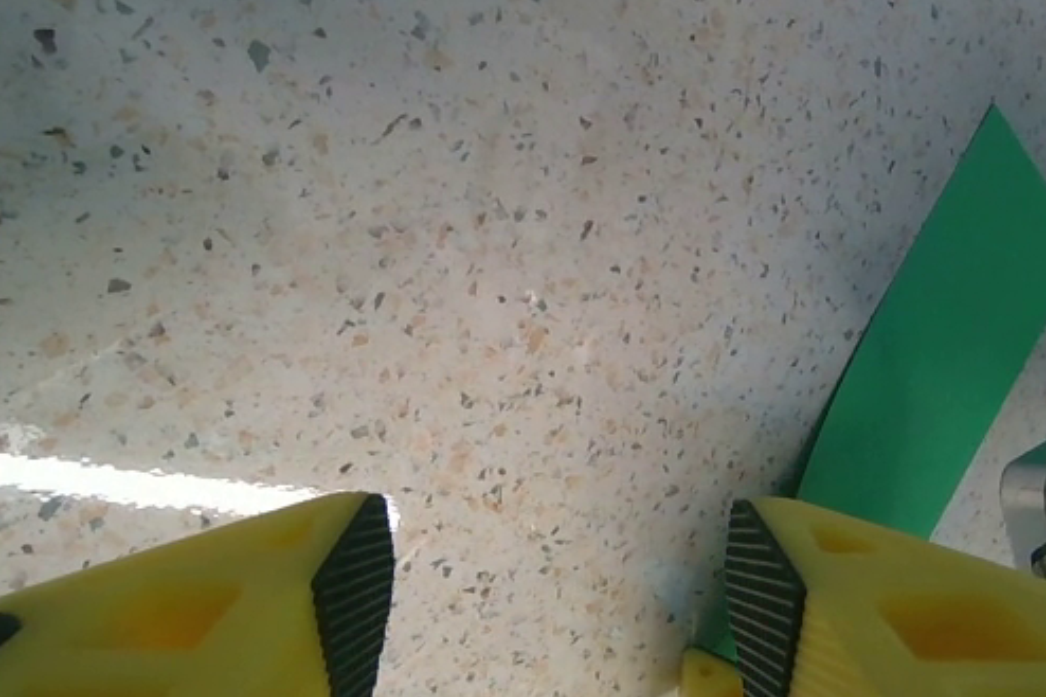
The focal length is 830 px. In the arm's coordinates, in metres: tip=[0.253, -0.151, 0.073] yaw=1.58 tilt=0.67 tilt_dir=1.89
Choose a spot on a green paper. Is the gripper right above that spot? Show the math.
Green paper: pixel (975, 293)
Spot straight below the gripper: (339, 345)
Error right in the image ≈ 0.214 m
Error up in the image ≈ -0.037 m (measured in the arm's xy plane; from this camera angle, the point appears above the landing spot)
Image right, in the arm's axes = (cos(yaw), sin(yaw)) = (cos(1.58), sin(1.58)) = (-0.009, 1.000)
Image up, in the arm's axes = (-sin(yaw), cos(yaw)) = (-1.000, -0.009)
Move = error right × image right + error up × image up = 0.214 × (-0.009, 1.000) + (-0.037) × (-1.000, -0.009) = (0.035, 0.214) m
New position = tip + move = (0.253, -0.151) + (0.035, 0.214) = (0.288, 0.063) m
Length of the move = √(0.035² + 0.214²) = 0.217 m
Lined up (within 0.02 m)? 0.217 ≥ 0.02, so no
